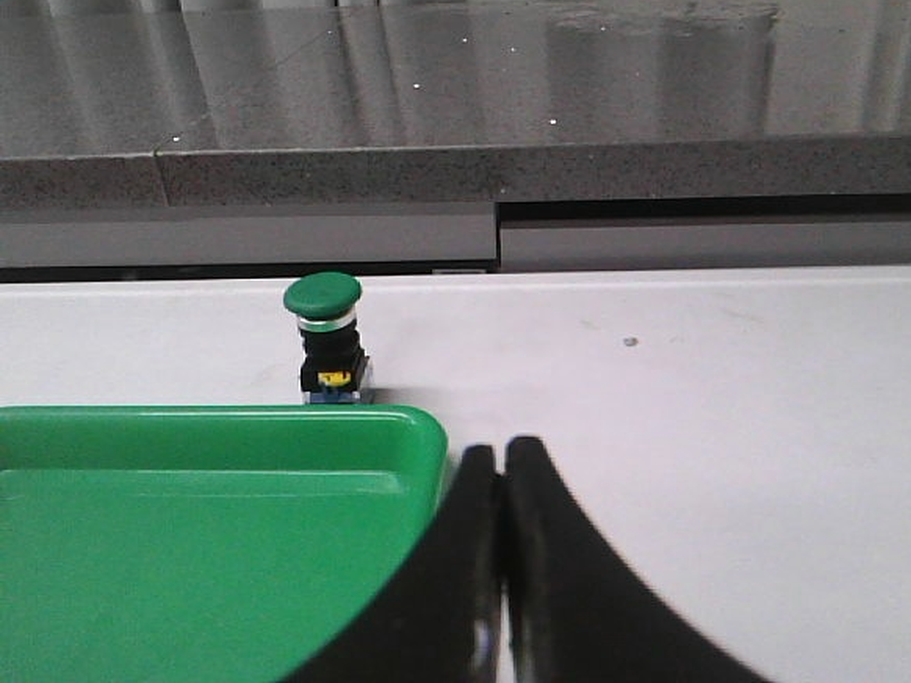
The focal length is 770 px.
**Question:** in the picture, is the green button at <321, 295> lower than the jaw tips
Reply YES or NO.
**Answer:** NO.

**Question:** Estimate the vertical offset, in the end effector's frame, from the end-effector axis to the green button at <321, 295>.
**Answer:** 6.4 cm down.

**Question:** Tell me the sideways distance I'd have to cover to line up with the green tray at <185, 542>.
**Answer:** 14.0 cm left.

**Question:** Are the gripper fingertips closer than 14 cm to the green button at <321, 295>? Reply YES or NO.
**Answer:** NO.

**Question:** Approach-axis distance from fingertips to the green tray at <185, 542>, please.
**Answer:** 18.1 cm.

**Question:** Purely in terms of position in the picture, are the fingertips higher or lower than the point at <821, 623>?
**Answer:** Higher.

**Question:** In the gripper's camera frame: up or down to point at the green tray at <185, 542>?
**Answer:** Down.

